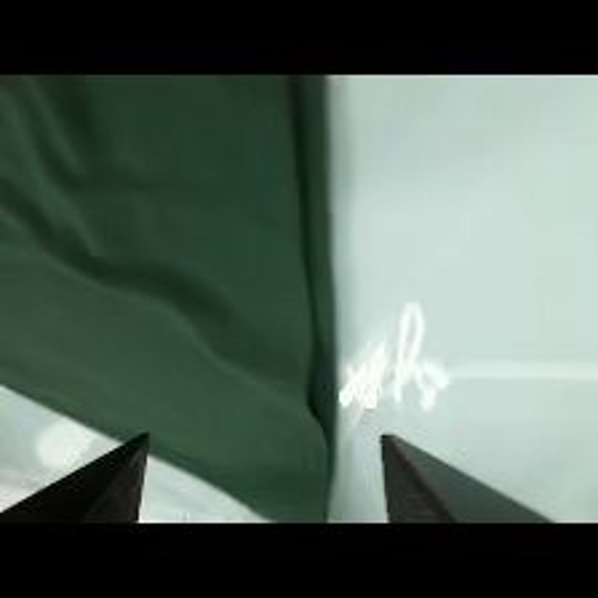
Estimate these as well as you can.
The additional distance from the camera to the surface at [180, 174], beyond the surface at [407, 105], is 6.2 centimeters.
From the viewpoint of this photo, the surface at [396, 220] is 21.4 centimeters away.
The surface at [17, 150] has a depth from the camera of 29.7 centimeters.
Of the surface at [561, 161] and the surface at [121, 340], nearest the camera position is the surface at [561, 161].
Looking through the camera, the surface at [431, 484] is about 15.6 centimeters away.
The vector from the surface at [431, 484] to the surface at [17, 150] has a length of 24.9 centimeters.
